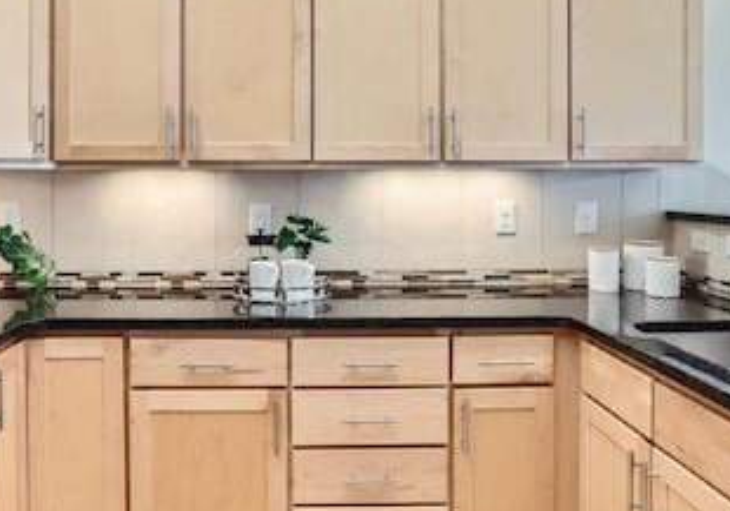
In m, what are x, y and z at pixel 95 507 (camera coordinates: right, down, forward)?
(-0.74, 0.68, 2.28)

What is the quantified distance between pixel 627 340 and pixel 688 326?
361 mm

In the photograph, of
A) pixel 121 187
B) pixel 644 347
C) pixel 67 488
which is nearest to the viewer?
pixel 644 347

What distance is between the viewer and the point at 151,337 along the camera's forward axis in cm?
225

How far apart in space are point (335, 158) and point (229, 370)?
0.71m

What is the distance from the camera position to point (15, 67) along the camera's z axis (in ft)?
7.70

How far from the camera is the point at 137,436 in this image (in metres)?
2.27

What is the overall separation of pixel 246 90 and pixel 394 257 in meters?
0.78

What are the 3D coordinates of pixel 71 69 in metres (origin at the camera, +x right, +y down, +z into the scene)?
(-0.88, -0.56, 2.43)

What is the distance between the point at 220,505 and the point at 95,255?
3.17 feet

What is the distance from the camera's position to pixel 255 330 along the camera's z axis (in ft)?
7.45

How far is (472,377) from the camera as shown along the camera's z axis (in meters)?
2.34

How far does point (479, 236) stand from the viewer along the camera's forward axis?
114 inches

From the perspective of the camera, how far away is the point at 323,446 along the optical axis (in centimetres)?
232

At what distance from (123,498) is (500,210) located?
4.96 ft

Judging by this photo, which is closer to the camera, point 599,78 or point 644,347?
point 644,347

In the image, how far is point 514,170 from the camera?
286cm

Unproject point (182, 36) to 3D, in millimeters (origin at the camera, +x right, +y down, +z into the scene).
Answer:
(-554, -664, 2453)

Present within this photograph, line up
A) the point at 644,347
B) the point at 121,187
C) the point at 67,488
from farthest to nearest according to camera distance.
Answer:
1. the point at 121,187
2. the point at 67,488
3. the point at 644,347

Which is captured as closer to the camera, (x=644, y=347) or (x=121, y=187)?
(x=644, y=347)

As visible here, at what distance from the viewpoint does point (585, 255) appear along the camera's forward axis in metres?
2.94

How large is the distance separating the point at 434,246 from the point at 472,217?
16 cm

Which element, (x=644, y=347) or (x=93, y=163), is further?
(x=93, y=163)
